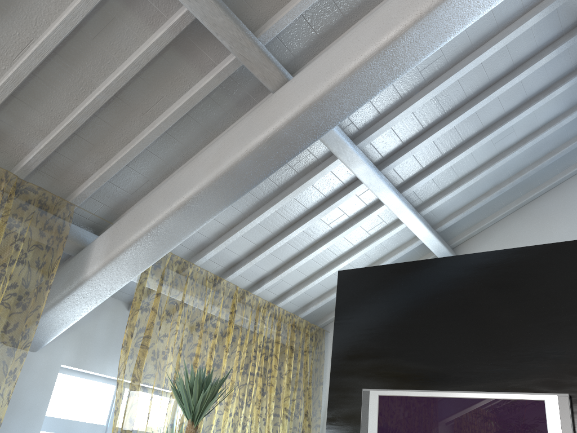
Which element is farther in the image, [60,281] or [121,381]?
[121,381]

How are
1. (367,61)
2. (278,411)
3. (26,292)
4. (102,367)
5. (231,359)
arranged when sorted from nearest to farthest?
(367,61) → (102,367) → (26,292) → (231,359) → (278,411)

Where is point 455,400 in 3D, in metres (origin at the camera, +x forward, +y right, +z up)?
(3.24, 1.08, -1.19)

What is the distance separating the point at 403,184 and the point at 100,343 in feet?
10.3

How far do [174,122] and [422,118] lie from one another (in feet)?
6.51

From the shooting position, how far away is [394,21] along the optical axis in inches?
110

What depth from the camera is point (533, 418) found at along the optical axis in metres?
2.94

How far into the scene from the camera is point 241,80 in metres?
3.39

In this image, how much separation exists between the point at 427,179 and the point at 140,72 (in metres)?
2.68

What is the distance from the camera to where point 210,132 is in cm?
364

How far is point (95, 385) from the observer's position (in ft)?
15.1

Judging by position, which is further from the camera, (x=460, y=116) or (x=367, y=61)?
(x=460, y=116)

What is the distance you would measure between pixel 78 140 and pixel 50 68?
1.80 ft

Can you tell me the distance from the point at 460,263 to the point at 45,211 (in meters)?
7.62

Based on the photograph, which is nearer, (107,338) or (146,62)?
(146,62)

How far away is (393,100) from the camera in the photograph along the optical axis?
3.85 metres

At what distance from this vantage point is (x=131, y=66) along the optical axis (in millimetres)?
3047

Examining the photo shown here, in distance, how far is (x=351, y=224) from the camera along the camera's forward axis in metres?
4.79

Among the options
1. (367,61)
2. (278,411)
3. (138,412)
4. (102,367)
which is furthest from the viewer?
(278,411)

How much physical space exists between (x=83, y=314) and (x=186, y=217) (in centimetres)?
128

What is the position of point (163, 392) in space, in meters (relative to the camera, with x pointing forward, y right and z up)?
(9.72, -2.43, -3.41)

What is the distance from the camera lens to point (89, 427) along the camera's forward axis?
4.48m

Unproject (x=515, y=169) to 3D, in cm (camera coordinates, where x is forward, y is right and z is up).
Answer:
(490, 222, 46)
